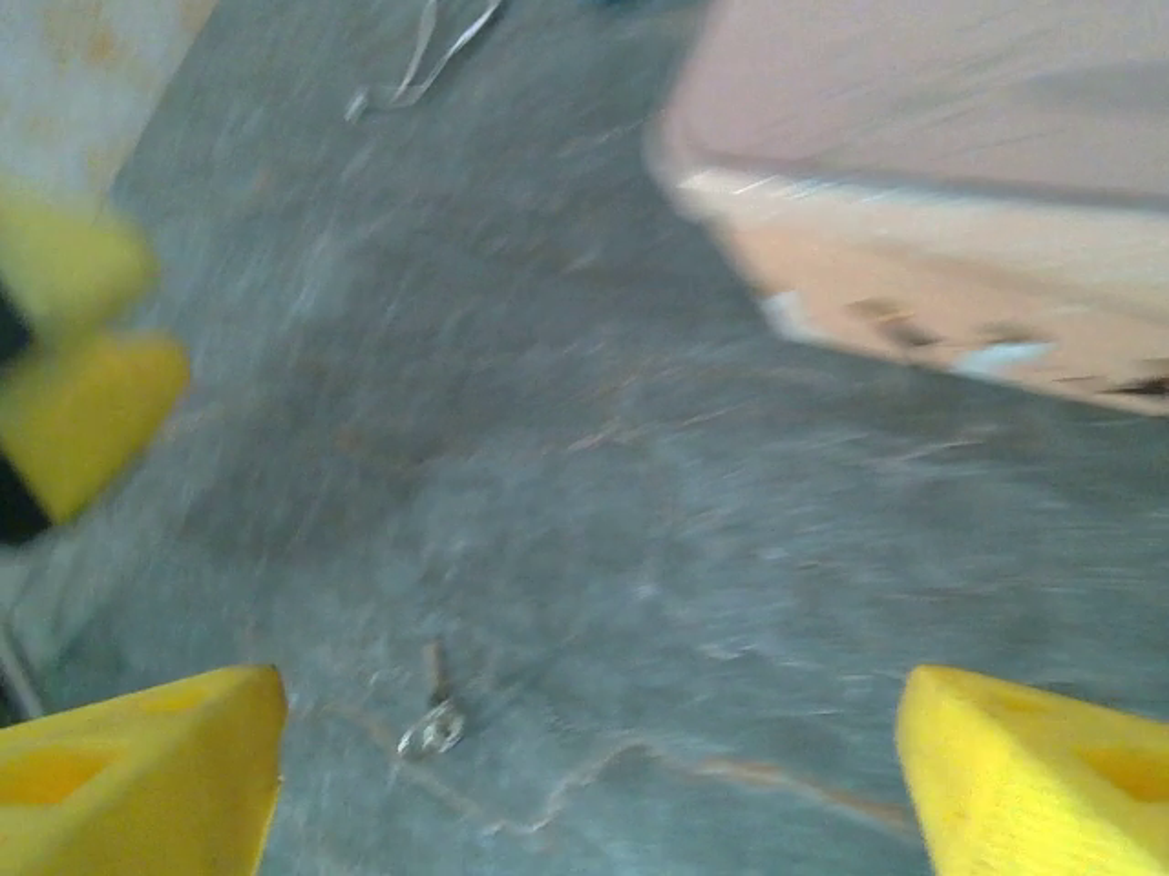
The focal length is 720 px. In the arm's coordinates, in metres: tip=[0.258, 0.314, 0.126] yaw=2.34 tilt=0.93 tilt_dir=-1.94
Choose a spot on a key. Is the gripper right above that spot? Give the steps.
Key: at (435, 723)
Spot straight below the gripper: (801, 699)
Offset right in the image ≈ -0.119 m
Offset up in the image ≈ -0.008 m
Image right, in the arm's axes = (cos(yaw), sin(yaw)) = (cos(2.34), sin(2.34)) = (-0.696, 0.718)
Image up, in the arm's axes = (-sin(yaw), cos(yaw)) = (-0.718, -0.696)
Move = offset right * image right + offset up * image up = -0.119 * (-0.696, 0.718) + (-0.008) * (-0.718, -0.696) = (0.089, -0.080) m
Goal = tip + move = (0.258, 0.314) + (0.089, -0.080) = (0.347, 0.234) m
Length of the move = sqrt(0.089^2 + (-0.080)^2) = 0.120 m
Lined up (within 0.02 m)? 0.120 >= 0.02, so no
